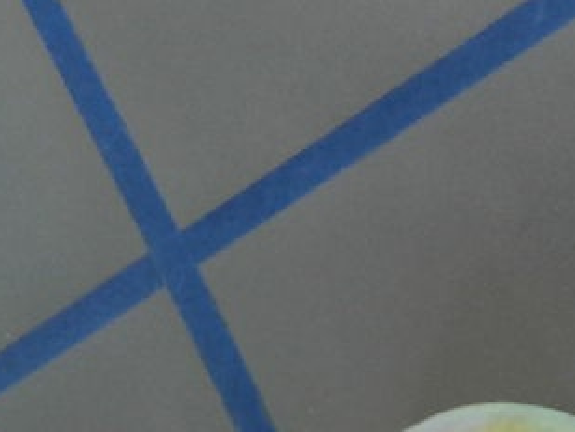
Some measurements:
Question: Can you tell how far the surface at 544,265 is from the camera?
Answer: 7.4 inches

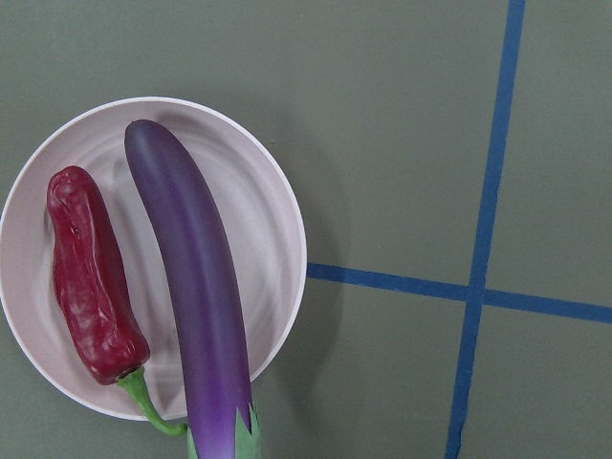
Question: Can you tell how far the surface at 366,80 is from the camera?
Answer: 11.4 inches

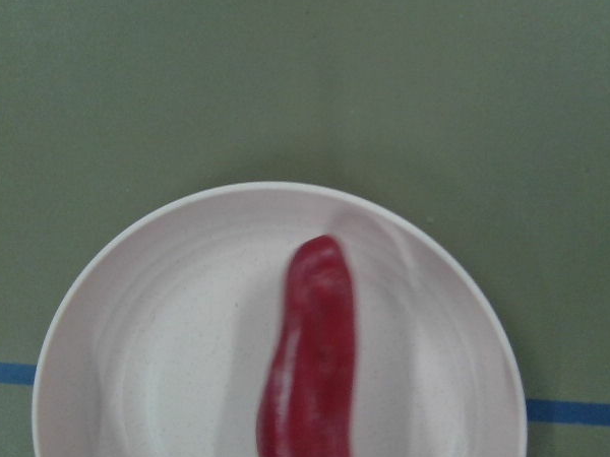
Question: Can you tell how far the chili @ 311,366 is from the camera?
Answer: 7.7 inches

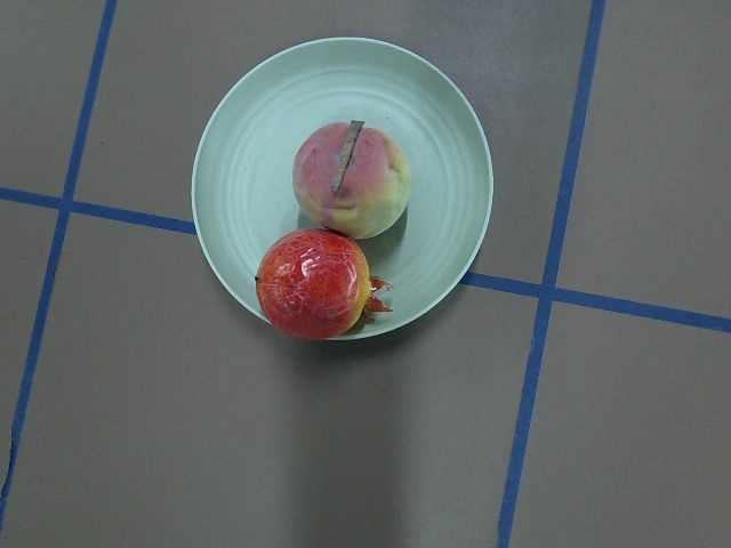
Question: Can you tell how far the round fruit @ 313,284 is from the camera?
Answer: 13.6 inches

